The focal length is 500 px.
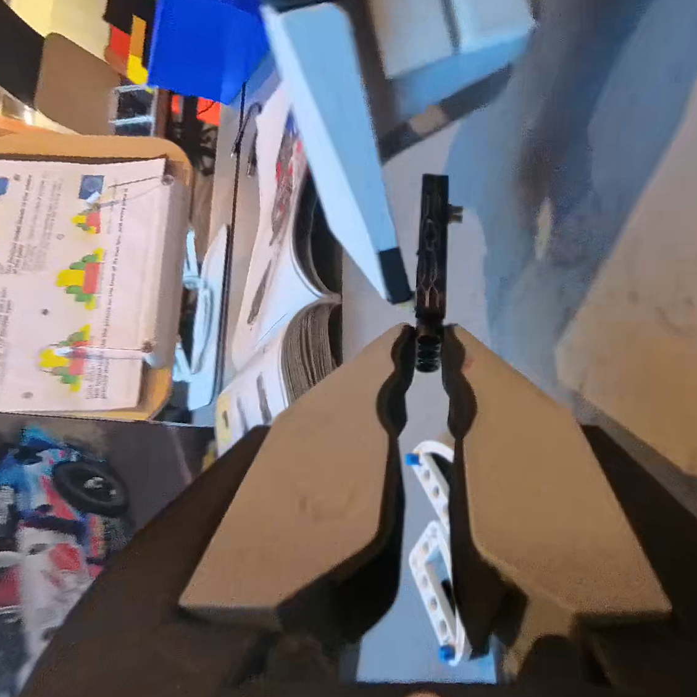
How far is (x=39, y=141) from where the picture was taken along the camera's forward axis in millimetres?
635

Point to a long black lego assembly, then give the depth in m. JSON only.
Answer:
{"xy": [432, 247], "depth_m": 0.140}

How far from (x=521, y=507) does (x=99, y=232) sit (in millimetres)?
602

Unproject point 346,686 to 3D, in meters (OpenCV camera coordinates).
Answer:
(0.000, 0.036, 0.051)

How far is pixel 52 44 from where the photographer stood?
1943 millimetres

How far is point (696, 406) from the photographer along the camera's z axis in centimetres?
9.9

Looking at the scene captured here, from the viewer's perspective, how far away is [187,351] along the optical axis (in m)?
0.758

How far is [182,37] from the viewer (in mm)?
583

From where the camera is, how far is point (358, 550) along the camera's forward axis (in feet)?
0.230

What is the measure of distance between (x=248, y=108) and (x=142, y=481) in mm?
451

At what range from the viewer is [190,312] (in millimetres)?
763

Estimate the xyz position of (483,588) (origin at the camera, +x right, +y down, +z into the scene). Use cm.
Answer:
(2.0, 3.4, 6.6)

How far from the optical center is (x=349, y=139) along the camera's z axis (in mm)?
113
